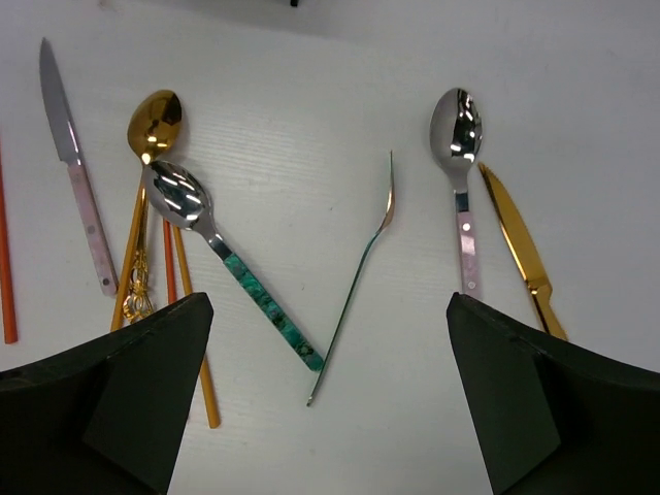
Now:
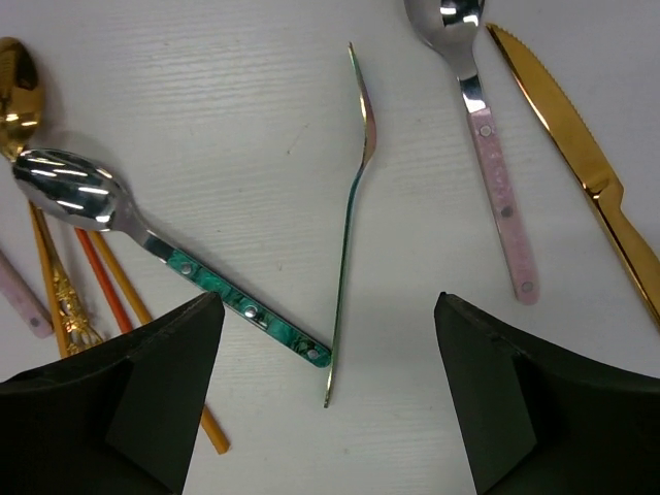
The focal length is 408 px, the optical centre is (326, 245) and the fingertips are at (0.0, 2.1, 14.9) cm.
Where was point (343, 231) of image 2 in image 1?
[355, 272]
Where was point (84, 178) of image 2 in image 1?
[190, 189]
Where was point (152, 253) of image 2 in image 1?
[214, 251]
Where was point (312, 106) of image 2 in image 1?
[355, 183]
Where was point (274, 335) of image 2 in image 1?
[285, 336]
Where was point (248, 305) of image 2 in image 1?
[272, 308]
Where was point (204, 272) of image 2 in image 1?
[248, 275]
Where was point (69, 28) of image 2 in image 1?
[211, 95]
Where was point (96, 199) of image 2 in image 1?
[190, 205]
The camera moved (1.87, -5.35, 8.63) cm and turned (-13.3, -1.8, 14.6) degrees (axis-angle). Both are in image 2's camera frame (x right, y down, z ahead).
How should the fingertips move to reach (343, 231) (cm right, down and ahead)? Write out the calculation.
Same point in image 1: (355, 272)
Lens distortion: small
With the camera's turn undone = (355, 272) rotated by (13.3, 1.8, -14.6) degrees = (362, 168)
Parallax in y = 168 - 231 = -63 px
Pixels from centre = 168 - 245 = -77 px
Depth = (focal length × move down - pixels from centre × move ahead) / parallax = (408 × (-5.35) - (-77) × 8.63) / (-63) = (-2182.8 - (-664.51)) / (-63) = -1518.29 / (-63) = 24.1 cm
Right of the camera = (x - centre x) × depth / focal length = (343 - 326) × 24.1 / 408 = 1.0 cm
Down from the camera = (y - centre y) × depth / focal length = (231 - 245) × 24.1 / 408 = -0.8 cm
From the fingertips = (right, down, depth) - fingertips = (1.0, -0.8, 24.1) - (0.0, 2.1, 14.9) = (1.0, -2.9, 9.2) cm
Would the fingertips close on that exact spot? no
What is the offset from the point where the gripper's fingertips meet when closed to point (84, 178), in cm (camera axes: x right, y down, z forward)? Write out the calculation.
Same point in image 1: (190, 189)
Lens distortion: small
With the camera's turn undone = (190, 189) rotated by (13.3, 1.8, -14.6) degrees = (175, 127)
Parallax in x = 175 - 84 = 91 px
Pixels from centre = 175 - 326 = -151 px
Depth = (focal length × move right - pixels from centre × move ahead) / parallax = (408 × 1.87 - (-151) × 8.63) / 91 = (762.96 - (-1303.13)) / 91 = 2066.09 / 91 = 22.7 cm
Right of the camera ≈ -13.7 cm
Down from the camera ≈ -3.8 cm
From the fingertips = (right, down, depth) - fingertips = (-13.7, -3.8, 22.7) - (0.0, 2.1, 14.9) = (-13.7, -5.9, 7.8) cm
Would the fingertips close on that exact spot? no
